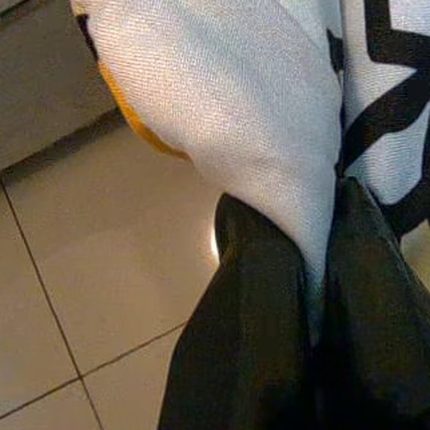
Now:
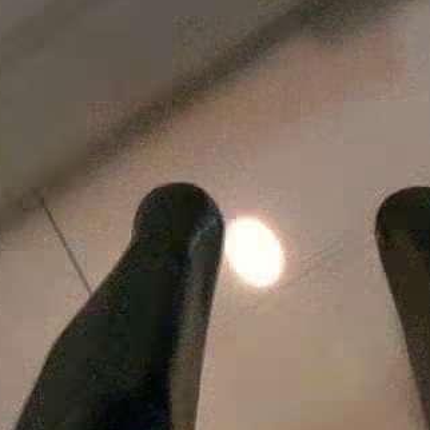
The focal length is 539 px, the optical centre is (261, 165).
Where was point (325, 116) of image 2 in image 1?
hidden
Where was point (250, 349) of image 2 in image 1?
hidden
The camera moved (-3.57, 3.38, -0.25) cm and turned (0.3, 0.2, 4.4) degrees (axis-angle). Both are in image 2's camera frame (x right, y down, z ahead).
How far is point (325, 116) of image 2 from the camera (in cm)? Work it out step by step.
In image 1: hidden, so can't triangulate
Depth by eye: about 61.5 cm
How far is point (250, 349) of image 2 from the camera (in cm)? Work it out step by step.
In image 1: hidden, so can't triangulate
Depth by eye: about 60.4 cm
